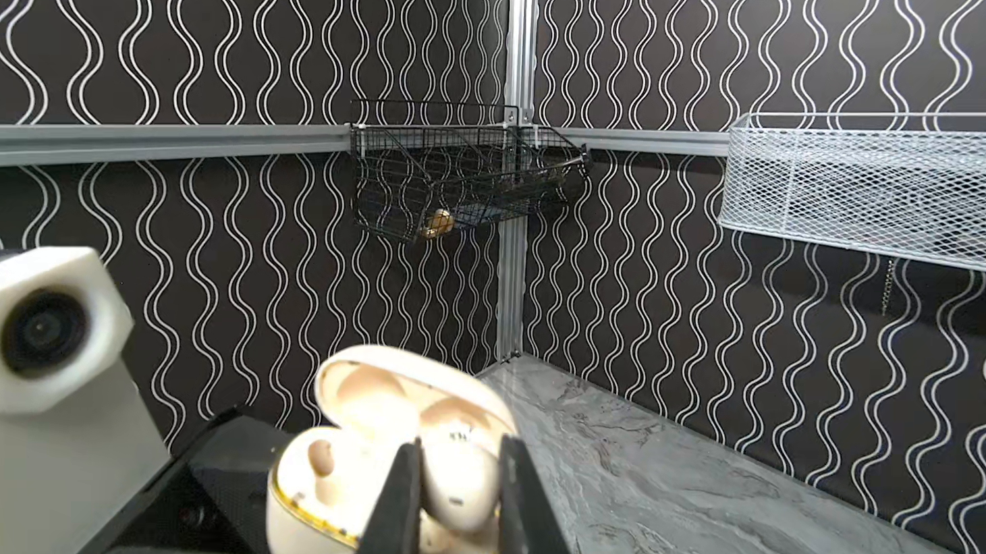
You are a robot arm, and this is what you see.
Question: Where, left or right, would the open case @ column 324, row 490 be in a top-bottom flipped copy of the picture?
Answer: Left

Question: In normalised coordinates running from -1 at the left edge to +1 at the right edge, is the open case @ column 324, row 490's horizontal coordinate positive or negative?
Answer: Negative

